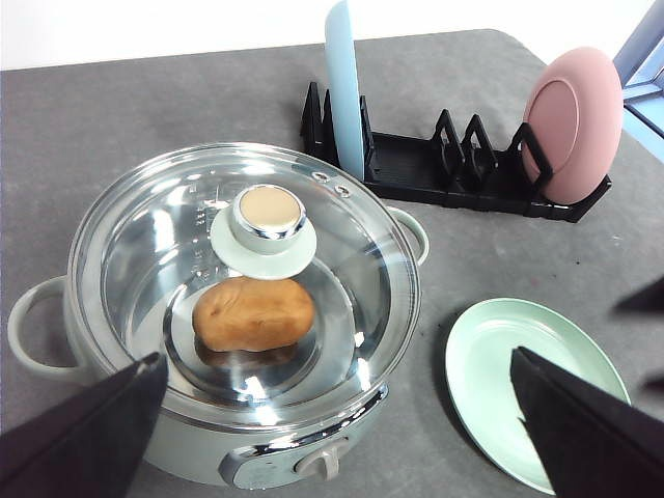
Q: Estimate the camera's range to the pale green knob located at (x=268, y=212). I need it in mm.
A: The camera is separated from the pale green knob located at (x=268, y=212) by 297mm.
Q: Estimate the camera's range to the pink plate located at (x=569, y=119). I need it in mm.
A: The camera is separated from the pink plate located at (x=569, y=119) by 580mm.
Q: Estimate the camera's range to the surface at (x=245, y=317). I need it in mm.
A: The camera is separated from the surface at (x=245, y=317) by 357mm.
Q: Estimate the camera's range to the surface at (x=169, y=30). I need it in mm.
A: The camera is separated from the surface at (x=169, y=30) by 676mm.
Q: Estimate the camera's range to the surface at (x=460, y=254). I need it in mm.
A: The camera is separated from the surface at (x=460, y=254) by 594mm.
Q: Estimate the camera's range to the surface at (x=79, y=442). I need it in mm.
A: The camera is separated from the surface at (x=79, y=442) by 80mm.
